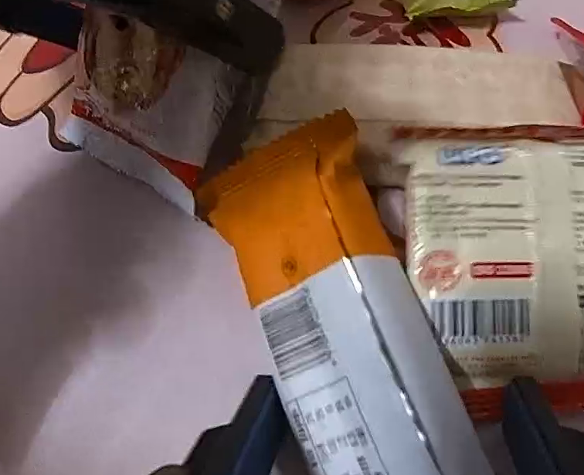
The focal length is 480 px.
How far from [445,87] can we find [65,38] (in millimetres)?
162

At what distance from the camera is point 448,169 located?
123 mm

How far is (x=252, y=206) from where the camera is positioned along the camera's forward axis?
13.0 cm

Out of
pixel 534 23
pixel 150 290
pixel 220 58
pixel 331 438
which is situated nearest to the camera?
pixel 331 438

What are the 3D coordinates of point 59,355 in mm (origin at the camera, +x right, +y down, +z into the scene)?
(-81, 38, 145)

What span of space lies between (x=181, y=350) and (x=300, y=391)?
4.7cm

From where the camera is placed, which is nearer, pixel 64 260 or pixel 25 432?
pixel 25 432

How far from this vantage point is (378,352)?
0.332 feet

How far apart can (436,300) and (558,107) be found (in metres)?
0.082

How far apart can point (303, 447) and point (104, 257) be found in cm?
9.6

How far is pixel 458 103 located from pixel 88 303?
14.0cm

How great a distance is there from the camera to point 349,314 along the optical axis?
106 mm

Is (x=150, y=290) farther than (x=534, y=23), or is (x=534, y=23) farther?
(x=534, y=23)

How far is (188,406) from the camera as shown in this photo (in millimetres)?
130

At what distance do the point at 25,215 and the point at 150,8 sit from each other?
119 millimetres

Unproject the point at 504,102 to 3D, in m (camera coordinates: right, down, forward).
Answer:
(0.068, -0.046, 0.140)

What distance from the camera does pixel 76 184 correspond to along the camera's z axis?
0.174 m

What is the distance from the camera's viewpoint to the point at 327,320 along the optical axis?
4.27 inches

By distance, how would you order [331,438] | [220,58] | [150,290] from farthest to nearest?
1. [150,290]
2. [220,58]
3. [331,438]

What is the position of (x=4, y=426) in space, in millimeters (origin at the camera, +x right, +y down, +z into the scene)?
(-108, 64, 137)

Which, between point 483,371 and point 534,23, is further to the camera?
point 534,23

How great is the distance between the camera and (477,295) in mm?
114

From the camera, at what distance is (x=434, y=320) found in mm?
115
